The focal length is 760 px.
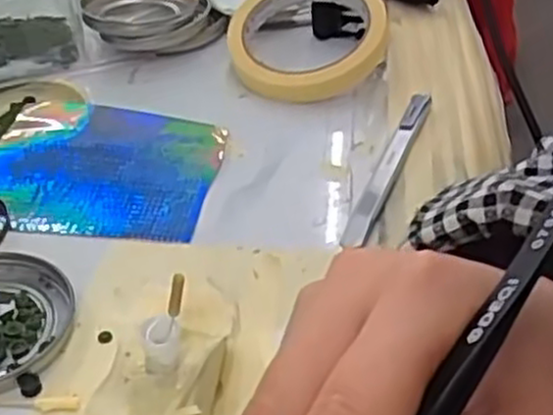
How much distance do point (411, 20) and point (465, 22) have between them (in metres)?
0.036

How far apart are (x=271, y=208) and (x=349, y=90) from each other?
0.392ft

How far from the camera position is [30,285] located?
347mm

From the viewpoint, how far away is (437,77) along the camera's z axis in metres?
0.484

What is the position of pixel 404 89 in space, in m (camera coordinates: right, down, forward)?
(0.076, -0.071, 0.474)

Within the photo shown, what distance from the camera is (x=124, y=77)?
50.9 cm

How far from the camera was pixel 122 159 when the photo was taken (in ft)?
1.370

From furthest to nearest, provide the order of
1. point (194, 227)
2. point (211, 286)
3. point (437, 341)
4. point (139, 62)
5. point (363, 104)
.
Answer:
1. point (139, 62)
2. point (363, 104)
3. point (194, 227)
4. point (211, 286)
5. point (437, 341)

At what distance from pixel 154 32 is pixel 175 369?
0.295 meters

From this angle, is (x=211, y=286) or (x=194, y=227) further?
(x=194, y=227)

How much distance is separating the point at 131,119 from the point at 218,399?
0.673 feet

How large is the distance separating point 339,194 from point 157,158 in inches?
4.08

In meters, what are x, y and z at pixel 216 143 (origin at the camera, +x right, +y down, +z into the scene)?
(-0.035, -0.036, 0.435)

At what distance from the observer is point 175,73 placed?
1.690 feet

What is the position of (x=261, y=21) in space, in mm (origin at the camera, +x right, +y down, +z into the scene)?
(-11, -124, 520)

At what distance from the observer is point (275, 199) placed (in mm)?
396

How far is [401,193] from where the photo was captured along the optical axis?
39.1 centimetres

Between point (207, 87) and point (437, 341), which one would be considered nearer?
point (437, 341)

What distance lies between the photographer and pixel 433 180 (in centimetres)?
39.8

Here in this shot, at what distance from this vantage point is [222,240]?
371mm

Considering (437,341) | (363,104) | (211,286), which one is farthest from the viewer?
(363,104)

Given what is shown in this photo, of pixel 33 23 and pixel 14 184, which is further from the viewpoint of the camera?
pixel 33 23

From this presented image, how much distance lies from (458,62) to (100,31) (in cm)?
23.0
